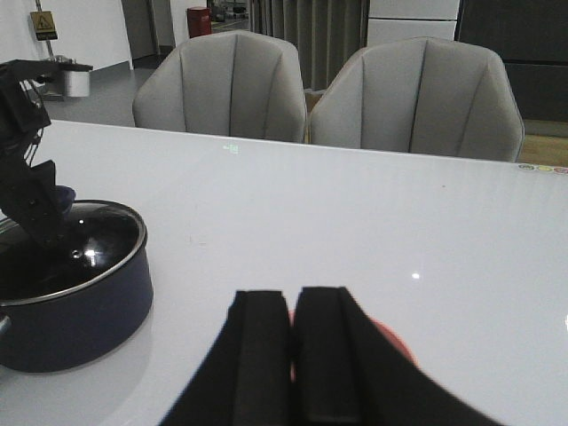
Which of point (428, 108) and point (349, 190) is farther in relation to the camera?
point (428, 108)

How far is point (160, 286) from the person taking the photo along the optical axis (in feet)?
1.608

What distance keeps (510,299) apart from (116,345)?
395 millimetres

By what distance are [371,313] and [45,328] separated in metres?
0.295

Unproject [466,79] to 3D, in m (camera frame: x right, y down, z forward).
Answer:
(0.386, -0.268, 0.945)

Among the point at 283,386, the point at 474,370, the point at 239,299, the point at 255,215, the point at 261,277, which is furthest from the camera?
the point at 255,215

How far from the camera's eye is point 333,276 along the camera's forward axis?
0.499 m

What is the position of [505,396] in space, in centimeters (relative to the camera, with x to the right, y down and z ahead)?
(17.7, 15.6, 35.7)

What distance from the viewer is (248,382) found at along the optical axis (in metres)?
0.075

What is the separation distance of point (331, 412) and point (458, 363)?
36.2 centimetres

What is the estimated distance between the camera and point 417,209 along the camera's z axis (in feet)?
2.052

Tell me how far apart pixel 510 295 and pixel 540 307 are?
1.13 inches

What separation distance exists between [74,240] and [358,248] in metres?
0.321

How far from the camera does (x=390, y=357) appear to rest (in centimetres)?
7.9

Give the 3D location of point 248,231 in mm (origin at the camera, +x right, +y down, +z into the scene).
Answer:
(-52, 37, 590)

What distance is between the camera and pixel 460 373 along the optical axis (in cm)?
37.8

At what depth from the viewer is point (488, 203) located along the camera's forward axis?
0.633 meters

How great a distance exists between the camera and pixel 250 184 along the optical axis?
0.717 metres

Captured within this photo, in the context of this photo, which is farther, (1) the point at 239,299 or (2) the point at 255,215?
(2) the point at 255,215

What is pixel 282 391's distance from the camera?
7.4 centimetres

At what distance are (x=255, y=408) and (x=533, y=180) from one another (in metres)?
0.734

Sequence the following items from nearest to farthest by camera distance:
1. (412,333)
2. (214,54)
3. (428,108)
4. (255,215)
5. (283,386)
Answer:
1. (283,386)
2. (412,333)
3. (255,215)
4. (428,108)
5. (214,54)

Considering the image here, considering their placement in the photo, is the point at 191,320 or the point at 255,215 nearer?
the point at 191,320
